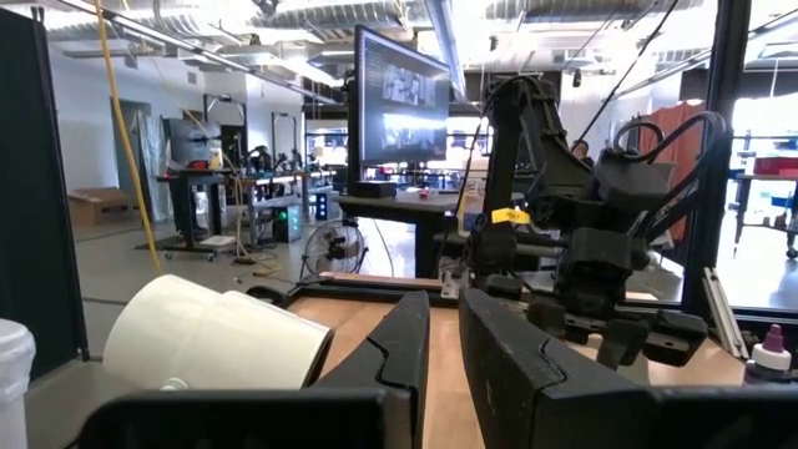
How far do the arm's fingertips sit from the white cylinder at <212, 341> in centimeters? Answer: 25.6
